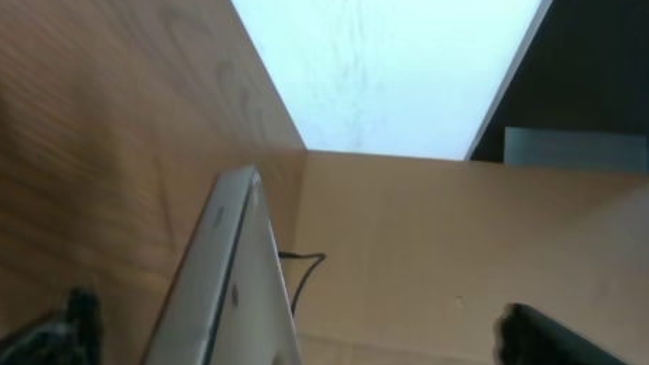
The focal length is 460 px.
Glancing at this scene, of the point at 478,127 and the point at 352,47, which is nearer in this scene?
the point at 352,47

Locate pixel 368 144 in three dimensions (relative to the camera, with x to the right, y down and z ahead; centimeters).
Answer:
(9.7, -8.5, 102.1)

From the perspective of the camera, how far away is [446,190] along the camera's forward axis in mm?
1016

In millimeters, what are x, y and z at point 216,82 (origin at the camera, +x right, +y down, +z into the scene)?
(-131, -121, 546)

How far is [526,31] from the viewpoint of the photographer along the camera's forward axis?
0.56 meters

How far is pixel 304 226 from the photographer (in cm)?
104.8

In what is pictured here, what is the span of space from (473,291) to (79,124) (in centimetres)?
83.5

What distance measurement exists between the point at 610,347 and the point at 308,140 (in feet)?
2.37

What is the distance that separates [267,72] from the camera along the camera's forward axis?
0.75 meters

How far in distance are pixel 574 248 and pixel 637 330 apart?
0.18 m

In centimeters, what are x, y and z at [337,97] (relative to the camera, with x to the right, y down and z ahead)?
(2.3, -15.0, 80.7)

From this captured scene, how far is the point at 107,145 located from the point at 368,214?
737mm

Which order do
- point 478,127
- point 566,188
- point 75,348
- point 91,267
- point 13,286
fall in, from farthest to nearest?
point 566,188 → point 478,127 → point 91,267 → point 13,286 → point 75,348

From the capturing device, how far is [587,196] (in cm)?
96.0

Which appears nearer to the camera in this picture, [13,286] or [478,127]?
[13,286]

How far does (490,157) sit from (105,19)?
2.880 feet

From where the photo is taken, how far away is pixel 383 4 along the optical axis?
54.1 cm

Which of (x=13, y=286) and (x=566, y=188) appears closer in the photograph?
(x=13, y=286)

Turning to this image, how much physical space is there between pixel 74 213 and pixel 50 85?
92 mm

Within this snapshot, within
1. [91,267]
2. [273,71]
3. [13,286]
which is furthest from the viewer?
[273,71]

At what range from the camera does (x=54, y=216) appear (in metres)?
0.30

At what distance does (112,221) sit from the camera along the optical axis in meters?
0.37

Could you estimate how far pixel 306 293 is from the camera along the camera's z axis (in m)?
1.00
